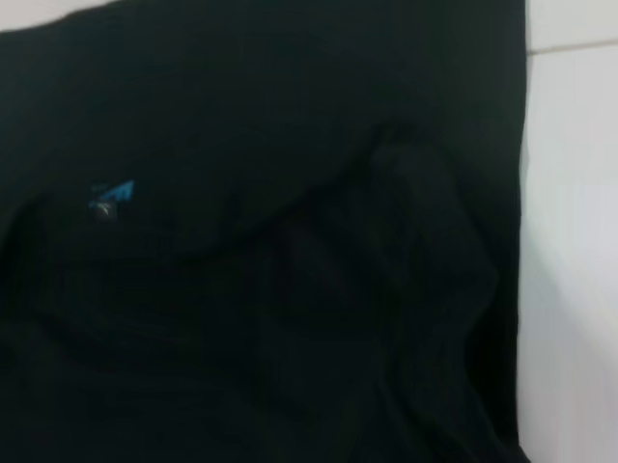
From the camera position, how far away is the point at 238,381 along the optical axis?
1.030ft

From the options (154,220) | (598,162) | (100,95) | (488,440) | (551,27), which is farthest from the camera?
(100,95)

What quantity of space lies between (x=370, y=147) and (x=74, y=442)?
245mm

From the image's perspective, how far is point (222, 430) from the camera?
1.000 feet

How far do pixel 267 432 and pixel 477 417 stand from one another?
0.103 m

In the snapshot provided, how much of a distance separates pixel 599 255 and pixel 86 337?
30.2cm

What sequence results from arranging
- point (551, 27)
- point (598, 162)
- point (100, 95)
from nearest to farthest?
point (598, 162), point (551, 27), point (100, 95)

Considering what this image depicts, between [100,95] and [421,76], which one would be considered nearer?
[421,76]

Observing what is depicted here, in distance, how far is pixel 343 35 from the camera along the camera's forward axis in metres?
0.413

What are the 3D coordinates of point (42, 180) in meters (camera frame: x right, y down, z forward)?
(-0.223, -0.043, 0.485)

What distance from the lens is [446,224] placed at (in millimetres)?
306

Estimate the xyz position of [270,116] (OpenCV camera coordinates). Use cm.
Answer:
(-3.0, -8.1, 40.5)

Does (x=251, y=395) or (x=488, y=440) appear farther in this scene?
(x=251, y=395)

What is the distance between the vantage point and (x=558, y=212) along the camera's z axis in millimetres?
284

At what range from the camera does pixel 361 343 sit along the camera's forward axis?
0.967ft

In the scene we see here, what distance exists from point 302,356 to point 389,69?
0.193m

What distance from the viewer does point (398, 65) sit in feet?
1.237

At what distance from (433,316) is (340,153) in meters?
0.125

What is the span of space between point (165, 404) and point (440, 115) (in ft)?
0.746

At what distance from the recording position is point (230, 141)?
41.1 cm

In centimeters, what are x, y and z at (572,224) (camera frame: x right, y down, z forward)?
(12.2, -0.4, 27.9)

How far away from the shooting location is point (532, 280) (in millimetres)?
274
